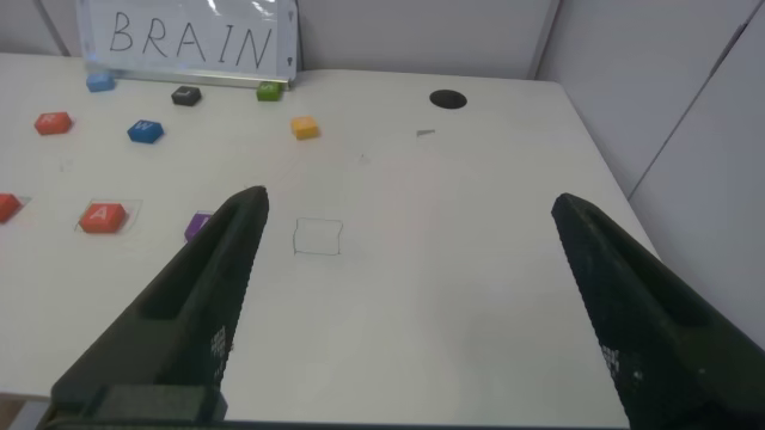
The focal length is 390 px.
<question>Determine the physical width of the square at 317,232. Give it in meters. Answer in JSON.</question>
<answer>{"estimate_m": 0.05}</answer>
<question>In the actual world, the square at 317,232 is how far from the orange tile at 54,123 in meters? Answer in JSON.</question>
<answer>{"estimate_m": 0.40}</answer>
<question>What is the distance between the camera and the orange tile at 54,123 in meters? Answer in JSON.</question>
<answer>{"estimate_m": 0.50}</answer>
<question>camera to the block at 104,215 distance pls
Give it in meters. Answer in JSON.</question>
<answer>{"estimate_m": 0.39}</answer>
